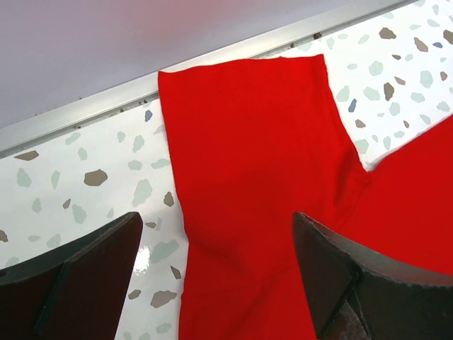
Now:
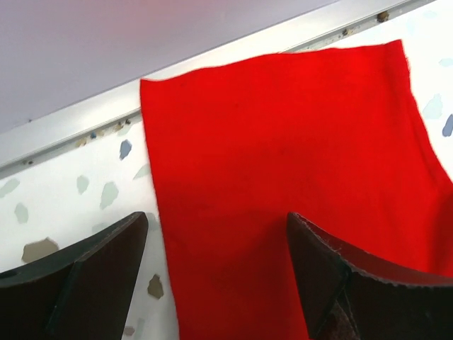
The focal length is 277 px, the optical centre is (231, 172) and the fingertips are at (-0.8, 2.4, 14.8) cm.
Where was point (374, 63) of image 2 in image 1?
[306, 68]
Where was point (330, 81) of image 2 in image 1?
[280, 78]
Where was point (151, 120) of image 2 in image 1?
[165, 98]
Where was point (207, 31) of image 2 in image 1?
[202, 42]
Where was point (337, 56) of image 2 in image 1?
[285, 61]
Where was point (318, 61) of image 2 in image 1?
[272, 66]
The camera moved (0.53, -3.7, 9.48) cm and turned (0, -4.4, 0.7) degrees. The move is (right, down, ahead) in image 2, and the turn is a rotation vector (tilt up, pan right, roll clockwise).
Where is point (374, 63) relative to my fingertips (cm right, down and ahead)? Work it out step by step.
Same point in image 1: (306, 68)
Lens distortion: small
Without the rotation = (306, 68) rotated by (0, 4.4, -0.7) degrees = (328, 64)
Shift in x = 328 - 374 = -46 px
Pixels from centre = 328 - 231 = 97 px
Depth = (focal length × move right - pixels from centre × move ahead) / shift = (277 × 0.53 - 97 × 9.48) / (-46) = (146.81 - 919.56) / (-46) = -772.75 / (-46) = 16.8 cm
Right of the camera ≈ 8.8 cm
Down from the camera ≈ -6.7 cm
Offset = (right, down, depth) - fingertips = (8.8, -6.7, 16.8) - (-0.8, 2.4, 14.8) = (9.6, -9.1, 2.0) cm
Would closing now pinch that exact spot? no
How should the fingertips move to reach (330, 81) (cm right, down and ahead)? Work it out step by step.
Same point in image 1: (280, 78)
Lens distortion: small
Without the rotation = (280, 78) rotated by (0, 4.4, -0.7) degrees = (301, 76)
Shift in x = 301 - 330 = -29 px
Pixels from centre = 301 - 231 = 70 px
Depth = (focal length × move right - pixels from centre × move ahead) / shift = (277 × 0.53 - 70 × 9.48) / (-29) = (146.81 - 663.6) / (-29) = -516.79 / (-29) = 17.8 cm
Right of the camera = (x - centre x) × depth / focal length = (330 - 231) × 17.8 / 277 = 6.4 cm
Down from the camera = (y - centre y) × depth / focal length = (81 - 172) × 17.8 / 277 = -5.8 cm
Offset = (right, down, depth) - fingertips = (6.4, -5.8, 17.8) - (-0.8, 2.4, 14.8) = (7.2, -8.2, 3.0) cm
Would closing now pinch that exact spot? no
